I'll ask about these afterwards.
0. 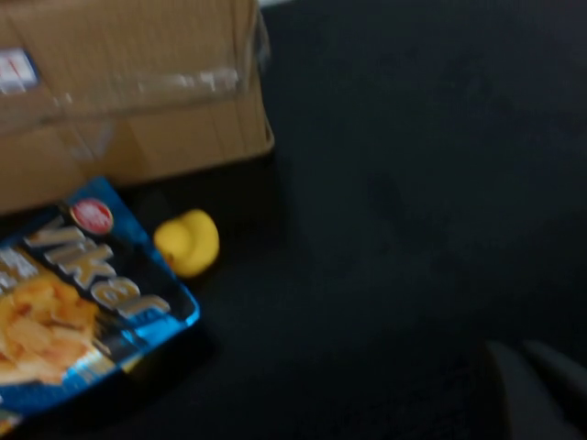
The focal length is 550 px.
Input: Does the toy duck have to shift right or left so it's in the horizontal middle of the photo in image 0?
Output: right
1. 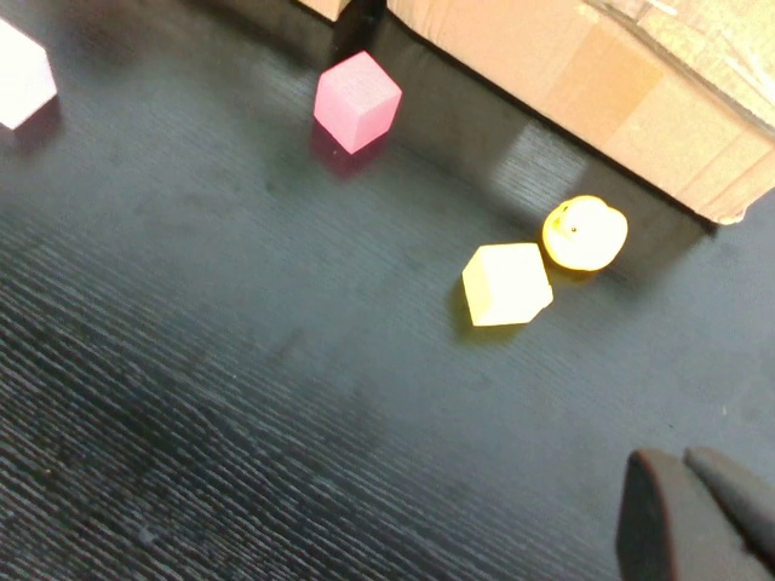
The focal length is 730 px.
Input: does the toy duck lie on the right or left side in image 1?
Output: right
